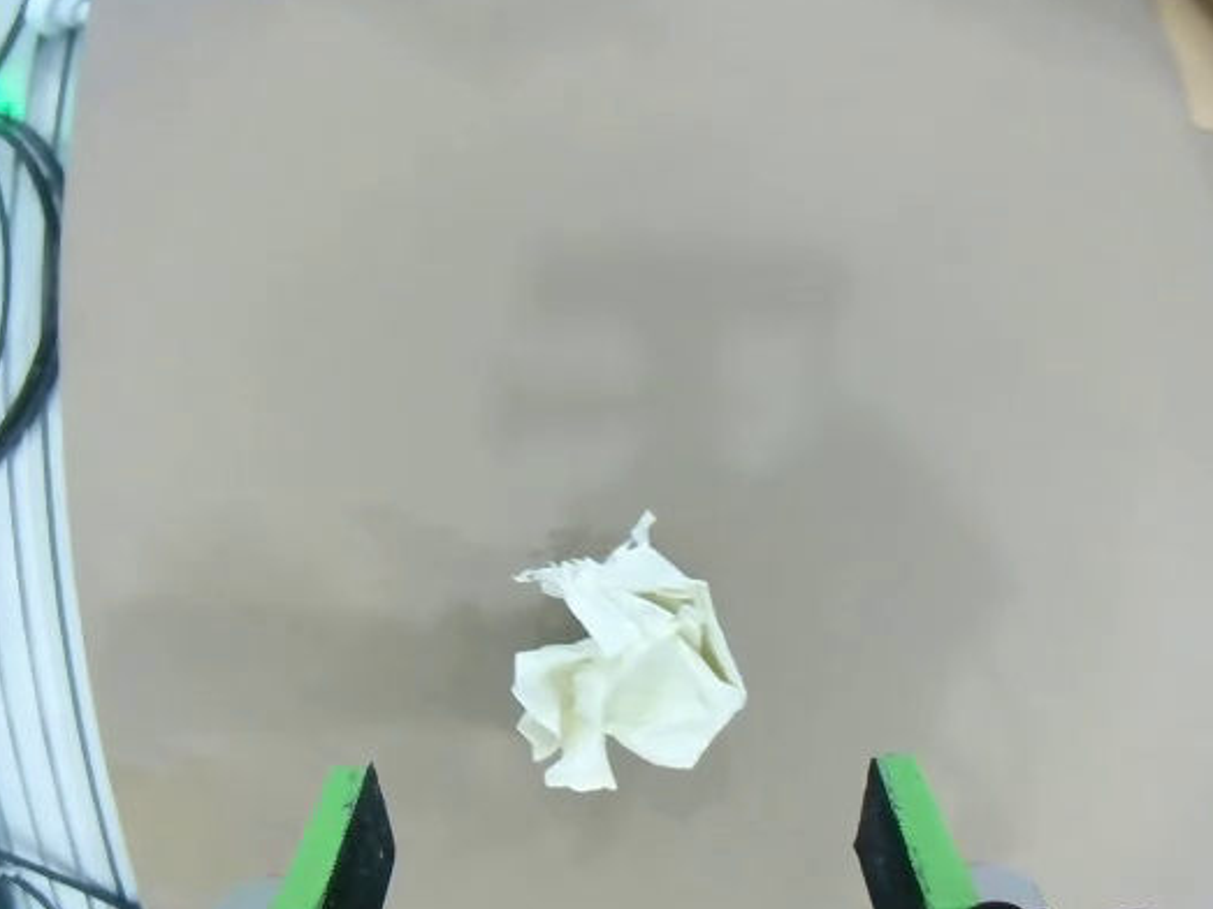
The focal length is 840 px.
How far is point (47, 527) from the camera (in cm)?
36.5
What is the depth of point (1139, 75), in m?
0.193
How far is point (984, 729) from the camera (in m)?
0.220
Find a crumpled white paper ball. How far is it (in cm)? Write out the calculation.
Location: (620, 685)
Edge pixels: (576, 559), (650, 761)
Size in pixels = sqrt((650 - 576)^2 + (761 - 559)^2) = 215 px
Actual size ≈ 5.5 cm
Distance from the camera = focal length * actual size / size in pixels = 840 * 5.5 / 215 = 21.5 cm
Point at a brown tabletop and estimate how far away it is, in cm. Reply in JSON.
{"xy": [940, 316], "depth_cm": 20.5}
